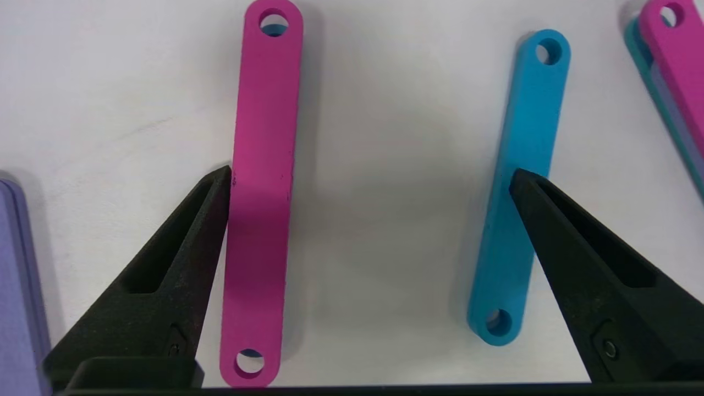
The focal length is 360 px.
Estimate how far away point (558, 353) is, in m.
0.135
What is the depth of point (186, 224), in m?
0.095
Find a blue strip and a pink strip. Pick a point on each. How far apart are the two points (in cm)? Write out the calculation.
Blue strip: at (503, 229), depth ~ 12.8 cm
Pink strip: at (261, 192), depth ~ 11.8 cm
Offset in the image plane ~ 8.6 cm
Depth offset = 12.8 - 11.8 = 1.0 cm
Distance = sqrt(offset in the image plane**2 + depth offset**2) = sqrt(8.6**2 + 1.0**2) = 8.7 cm
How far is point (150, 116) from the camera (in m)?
0.124
